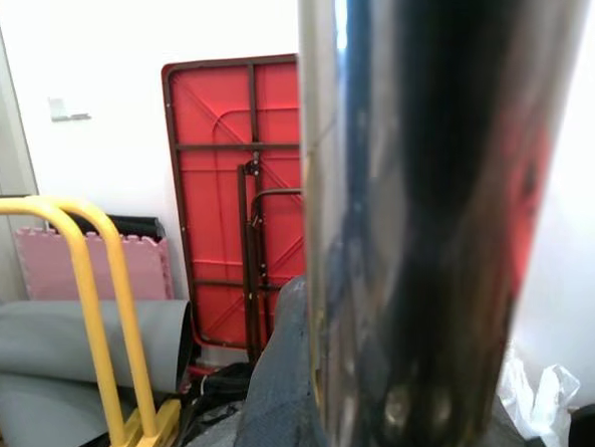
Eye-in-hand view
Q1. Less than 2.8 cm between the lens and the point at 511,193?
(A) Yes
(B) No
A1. B

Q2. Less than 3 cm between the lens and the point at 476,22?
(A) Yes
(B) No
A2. B

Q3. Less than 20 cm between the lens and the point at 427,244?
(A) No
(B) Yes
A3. B

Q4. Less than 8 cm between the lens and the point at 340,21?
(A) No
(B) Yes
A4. B

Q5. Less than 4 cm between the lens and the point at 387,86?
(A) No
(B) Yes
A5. A

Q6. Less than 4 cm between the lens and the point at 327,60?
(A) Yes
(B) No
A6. B

